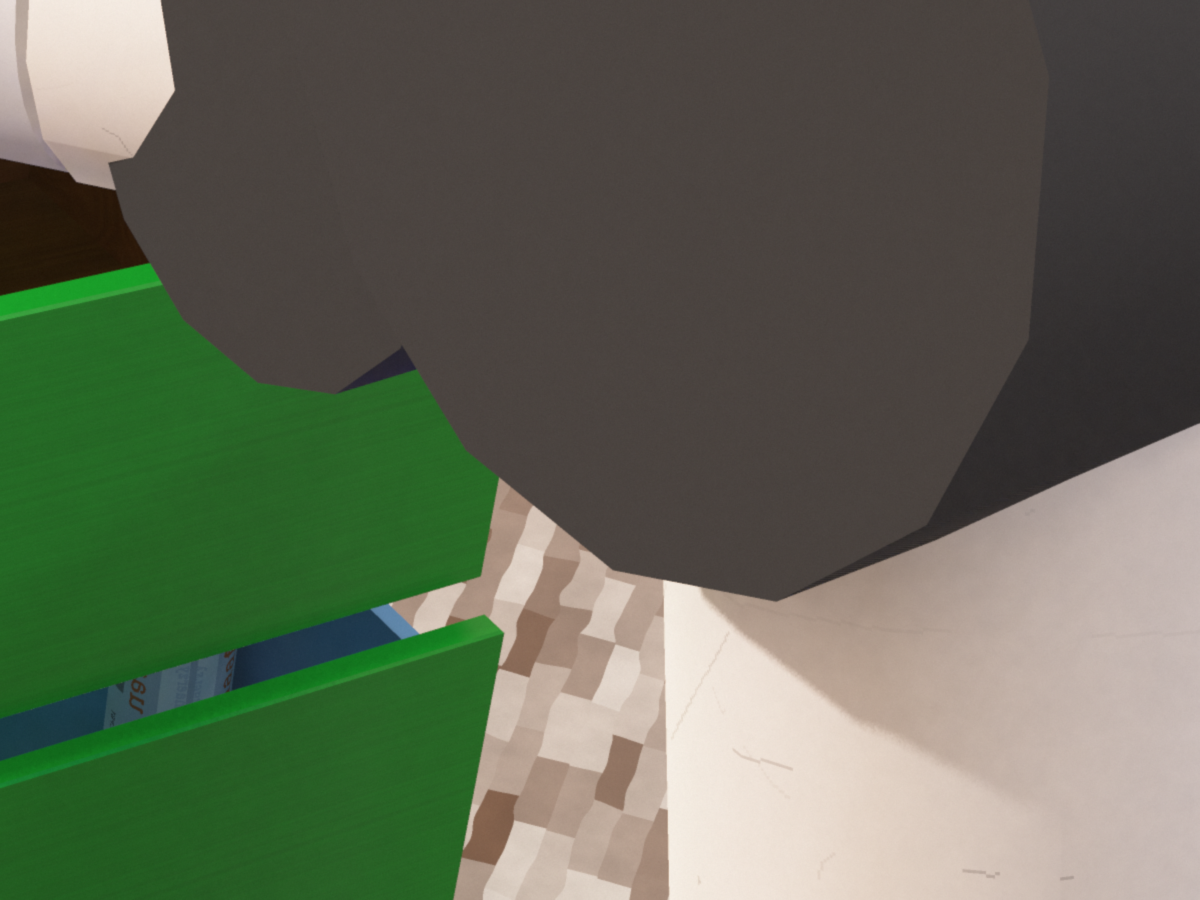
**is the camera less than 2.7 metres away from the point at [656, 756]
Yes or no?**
yes

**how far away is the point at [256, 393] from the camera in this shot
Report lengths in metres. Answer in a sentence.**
The distance from the camera to the point at [256, 393] is 1.167 metres.

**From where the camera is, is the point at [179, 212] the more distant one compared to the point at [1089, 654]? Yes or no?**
yes

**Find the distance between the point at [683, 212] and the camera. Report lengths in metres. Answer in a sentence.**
The point at [683, 212] lies at roughly 0.310 metres from the camera.

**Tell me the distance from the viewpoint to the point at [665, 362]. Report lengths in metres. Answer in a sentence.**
In camera coordinates, the point at [665, 362] has a depth of 0.317 metres.

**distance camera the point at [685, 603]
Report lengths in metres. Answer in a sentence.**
The point at [685, 603] has a depth from the camera of 0.352 metres.

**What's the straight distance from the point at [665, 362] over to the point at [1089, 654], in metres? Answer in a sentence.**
The distance from the point at [665, 362] to the point at [1089, 654] is 0.047 metres.

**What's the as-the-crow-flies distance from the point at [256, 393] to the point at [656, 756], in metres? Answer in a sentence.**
The distance separating the point at [256, 393] and the point at [656, 756] is roughly 0.927 metres.

